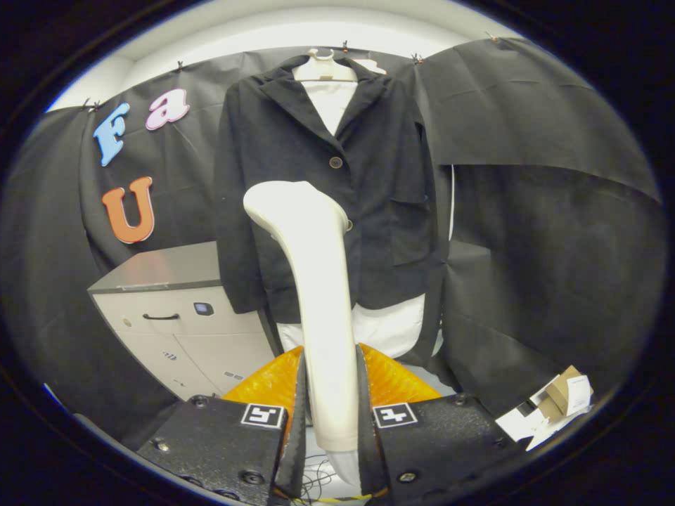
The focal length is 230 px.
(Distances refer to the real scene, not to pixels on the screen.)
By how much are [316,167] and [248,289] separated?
28.2 cm

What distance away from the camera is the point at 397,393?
7.7cm

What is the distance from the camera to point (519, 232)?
646 millimetres

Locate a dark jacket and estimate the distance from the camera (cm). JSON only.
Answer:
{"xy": [314, 176], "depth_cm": 37.4}

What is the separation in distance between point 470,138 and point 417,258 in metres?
0.664

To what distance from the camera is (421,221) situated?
0.439 m

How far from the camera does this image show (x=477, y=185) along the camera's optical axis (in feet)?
2.643

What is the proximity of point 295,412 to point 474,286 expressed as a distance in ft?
3.568

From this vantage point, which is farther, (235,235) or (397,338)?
(397,338)

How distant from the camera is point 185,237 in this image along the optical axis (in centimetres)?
75.8

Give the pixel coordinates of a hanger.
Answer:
(328, 69)

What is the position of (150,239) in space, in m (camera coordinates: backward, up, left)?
(-0.702, 0.067, 0.785)

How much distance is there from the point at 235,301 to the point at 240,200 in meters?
0.216

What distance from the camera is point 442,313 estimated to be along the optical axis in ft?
3.594

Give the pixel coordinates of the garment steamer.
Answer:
[314, 295]

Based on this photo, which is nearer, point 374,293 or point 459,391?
point 374,293

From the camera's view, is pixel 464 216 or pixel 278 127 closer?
pixel 278 127

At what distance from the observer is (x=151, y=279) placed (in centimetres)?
38.8

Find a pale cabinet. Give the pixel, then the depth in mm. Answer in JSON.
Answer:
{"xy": [181, 322], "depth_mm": 411}

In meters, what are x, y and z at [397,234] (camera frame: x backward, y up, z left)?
(-0.434, 0.042, -0.118)

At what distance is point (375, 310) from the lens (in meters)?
0.463
